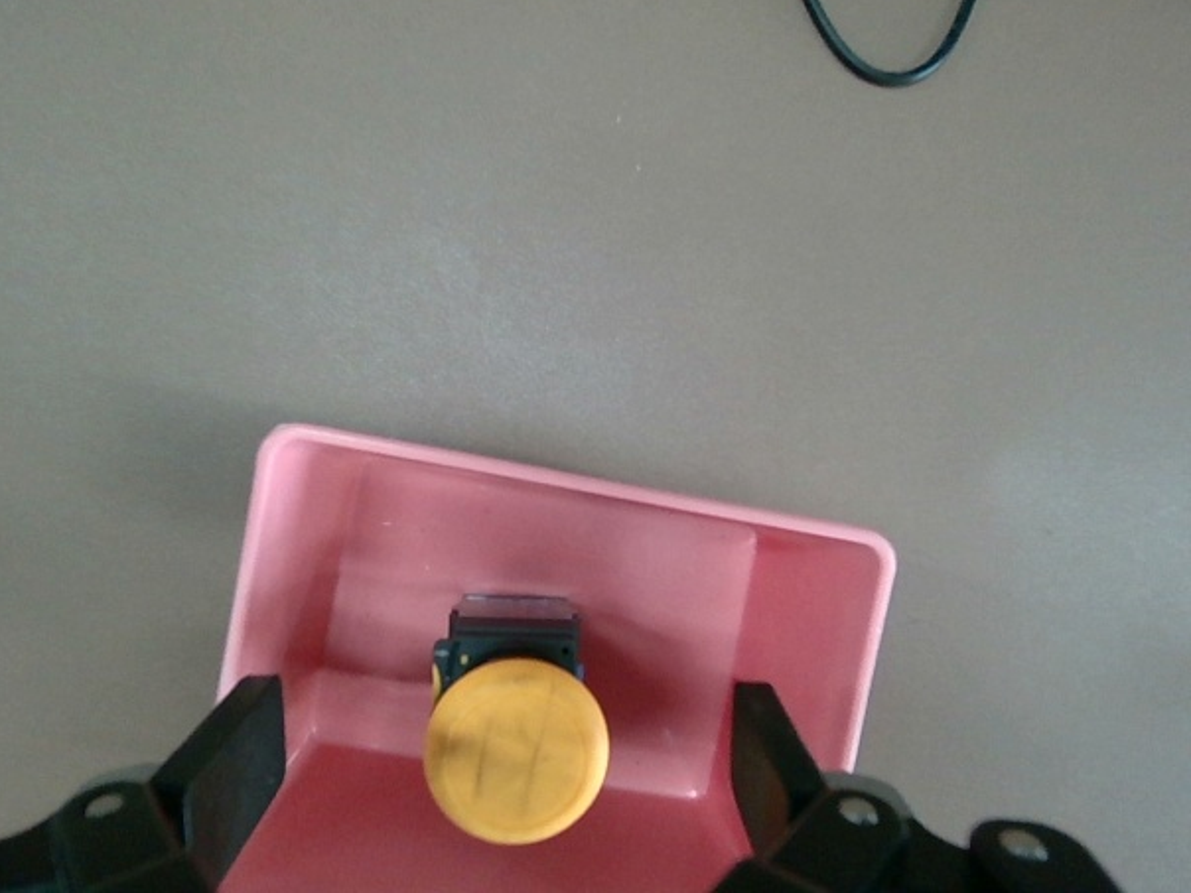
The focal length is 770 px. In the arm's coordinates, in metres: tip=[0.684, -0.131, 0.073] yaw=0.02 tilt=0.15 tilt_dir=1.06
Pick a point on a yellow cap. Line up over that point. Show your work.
Yellow cap: at (515, 748)
Where the gripper would land: (514, 700)
Error right in the picture ~ 0.000 m
Error up in the picture ~ -0.008 m
Picture right, in the arm's axes = (cos(yaw), sin(yaw)) = (cos(0.02), sin(0.02)) = (1.000, 0.020)
Picture up, in the arm's axes = (-sin(yaw), cos(yaw)) = (-0.020, 1.000)
Move = error right * picture right + error up * picture up = 0.000 * (1.000, 0.020) + (-0.008) * (-0.020, 1.000) = (0.000, -0.008) m
Target = tip + move = (0.684, -0.131) + (0.000, -0.008) = (0.684, -0.139) m
Length of the move = sqrt(0.000**2 + (-0.008)**2) = 0.008 m
Already lined up (within 0.02 m)? 0.008 < 0.02, so yes
